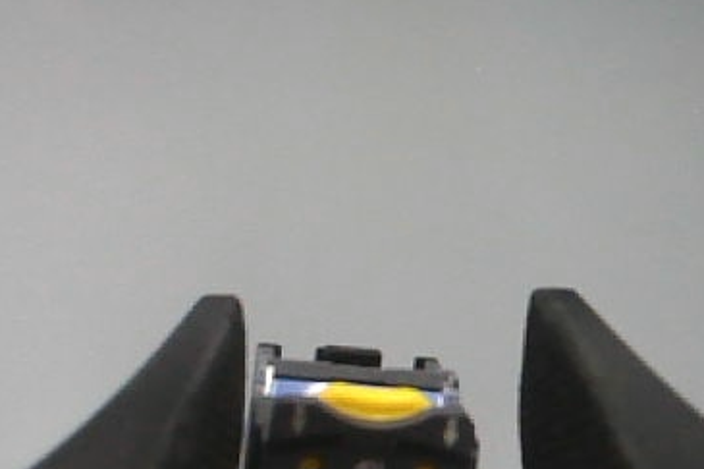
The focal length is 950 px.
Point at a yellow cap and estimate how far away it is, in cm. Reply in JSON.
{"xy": [367, 402], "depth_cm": 12.6}
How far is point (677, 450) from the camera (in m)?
0.085
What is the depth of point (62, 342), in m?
1.589
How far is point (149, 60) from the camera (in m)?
2.398
